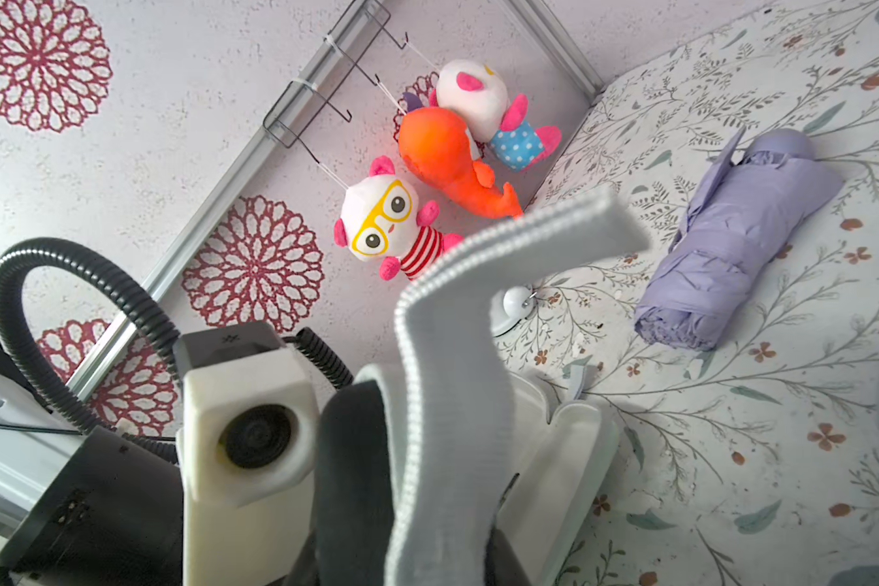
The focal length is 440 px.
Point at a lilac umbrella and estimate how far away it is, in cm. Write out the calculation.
Pixel: (754, 198)
Endpoints: (688, 208), (762, 266)
Apparent size = sqrt((762 - 688)**2 + (266 - 208)**2) = 94 px
Real size ~ 6.4 cm
Distance from the camera = focal length * real size / apparent size = 440 * 6.4 / 94 = 30.0 cm
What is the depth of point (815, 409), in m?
0.24
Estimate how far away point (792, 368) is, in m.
0.26
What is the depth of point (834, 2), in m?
0.41
